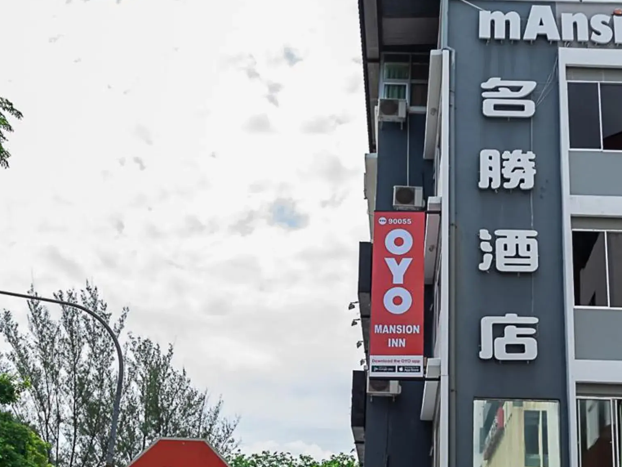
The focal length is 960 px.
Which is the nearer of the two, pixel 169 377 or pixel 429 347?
pixel 429 347

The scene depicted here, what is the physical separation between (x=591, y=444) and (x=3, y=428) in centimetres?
3291

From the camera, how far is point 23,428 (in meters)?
43.0

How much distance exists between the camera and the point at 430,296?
73.1 feet

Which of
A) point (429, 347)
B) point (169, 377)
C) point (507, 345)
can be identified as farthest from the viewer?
point (169, 377)

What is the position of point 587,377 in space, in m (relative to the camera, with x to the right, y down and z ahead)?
(4.49, 2.34, 15.15)

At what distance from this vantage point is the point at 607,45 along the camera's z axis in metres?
17.4

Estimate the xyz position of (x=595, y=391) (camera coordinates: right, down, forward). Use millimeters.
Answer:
(4649, 2588, 15228)

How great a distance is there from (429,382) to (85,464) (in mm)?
32367

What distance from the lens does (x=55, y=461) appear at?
4590 cm

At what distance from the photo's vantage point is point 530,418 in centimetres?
1526

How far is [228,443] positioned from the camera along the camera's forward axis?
46.4 m

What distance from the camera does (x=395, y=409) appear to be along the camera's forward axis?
2230 cm

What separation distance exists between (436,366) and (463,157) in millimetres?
3804

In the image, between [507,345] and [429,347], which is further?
[429,347]

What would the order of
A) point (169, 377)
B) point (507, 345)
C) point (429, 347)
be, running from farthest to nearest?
point (169, 377)
point (429, 347)
point (507, 345)

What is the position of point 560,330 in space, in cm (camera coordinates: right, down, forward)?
(420, 163, 1573)

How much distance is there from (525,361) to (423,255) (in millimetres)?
2847

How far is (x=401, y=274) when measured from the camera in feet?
56.0

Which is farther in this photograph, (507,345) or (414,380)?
(414,380)

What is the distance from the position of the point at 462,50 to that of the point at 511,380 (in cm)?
632

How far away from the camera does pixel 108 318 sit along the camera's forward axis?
145 feet

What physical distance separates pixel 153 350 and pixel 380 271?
1171 inches
